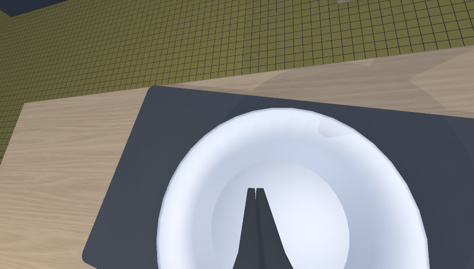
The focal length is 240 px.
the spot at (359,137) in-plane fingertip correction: Right 8cm, then up 3cm
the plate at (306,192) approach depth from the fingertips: 3cm
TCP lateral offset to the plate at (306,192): Right 4cm
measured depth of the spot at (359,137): 18cm
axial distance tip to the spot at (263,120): 7cm
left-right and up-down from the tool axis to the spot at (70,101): Left 25cm, then up 1cm
